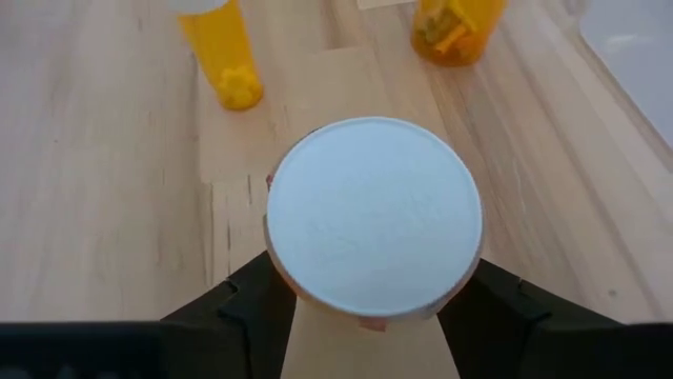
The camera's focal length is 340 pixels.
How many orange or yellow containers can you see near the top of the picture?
There are two of them.
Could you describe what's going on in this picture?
A black gripper reaches in from the bottom, with a round object with a pale, flat top between its two jaws. Behind it, translucent orange-yellow containers sit on a pale surface with visible grain. Part of a whitish object shows at the upper right.
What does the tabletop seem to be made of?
Light-coloured wood
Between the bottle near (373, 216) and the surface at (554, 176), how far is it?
My estimate is 118 mm.
